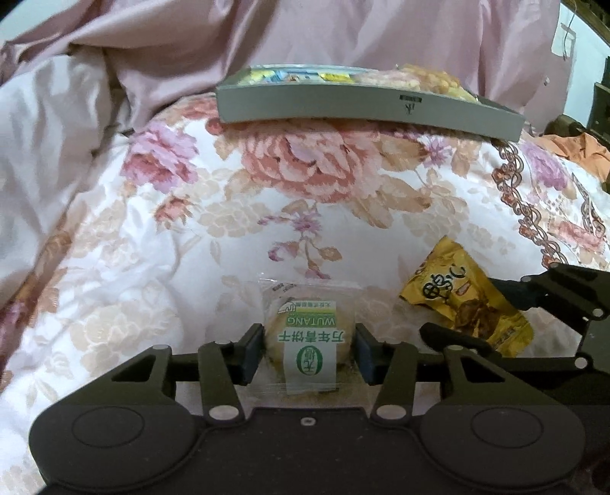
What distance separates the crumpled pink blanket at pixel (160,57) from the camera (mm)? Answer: approx. 295 millimeters
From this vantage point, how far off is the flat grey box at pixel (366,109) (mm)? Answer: approx. 234 millimeters
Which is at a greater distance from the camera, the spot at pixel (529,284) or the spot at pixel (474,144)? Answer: the spot at pixel (474,144)
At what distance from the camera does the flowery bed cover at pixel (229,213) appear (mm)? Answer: approx. 251 millimeters
